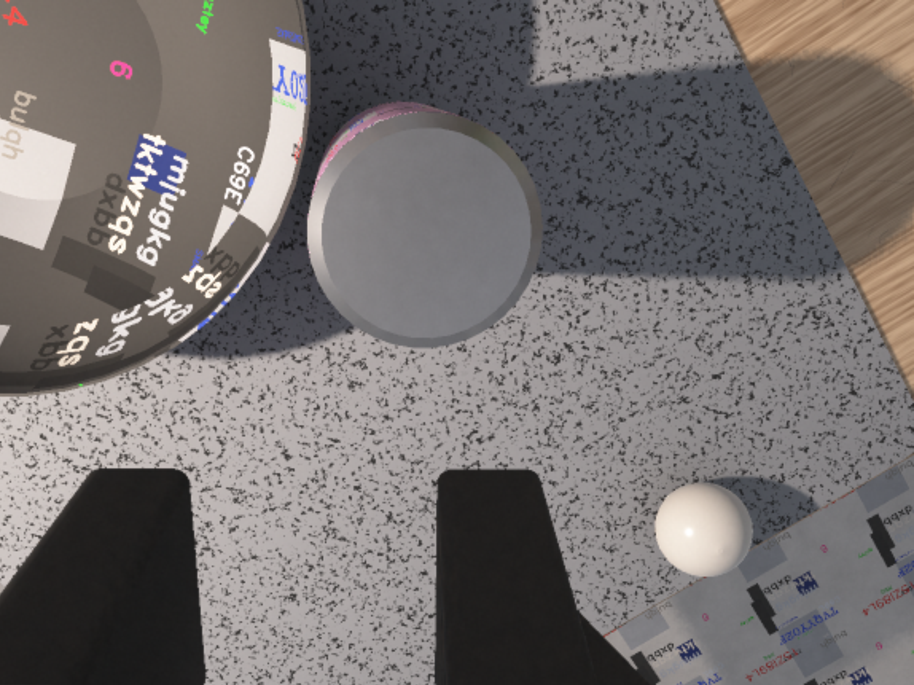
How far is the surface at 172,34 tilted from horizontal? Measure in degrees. 28
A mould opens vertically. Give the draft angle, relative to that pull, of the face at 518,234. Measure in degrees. 90
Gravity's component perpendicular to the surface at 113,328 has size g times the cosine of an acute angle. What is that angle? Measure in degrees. 55
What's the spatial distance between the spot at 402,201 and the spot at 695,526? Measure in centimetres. 21
